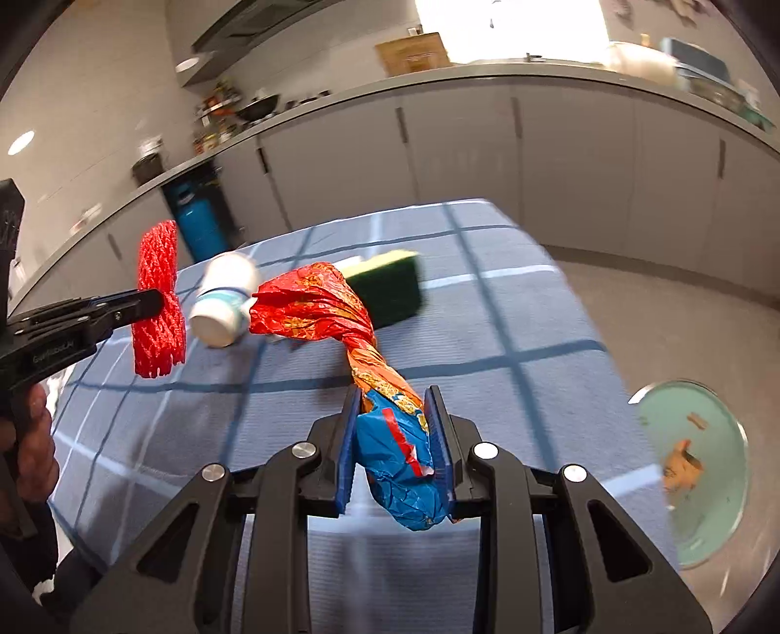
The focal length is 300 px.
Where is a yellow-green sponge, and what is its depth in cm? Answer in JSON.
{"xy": [390, 283], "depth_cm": 22.9}
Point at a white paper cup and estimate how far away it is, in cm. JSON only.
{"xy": [224, 303], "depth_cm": 26.2}
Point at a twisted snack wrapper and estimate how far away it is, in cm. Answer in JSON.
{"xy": [322, 303], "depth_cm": 14.9}
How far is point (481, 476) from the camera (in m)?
0.070
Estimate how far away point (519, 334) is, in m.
0.209
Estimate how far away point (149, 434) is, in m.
0.198
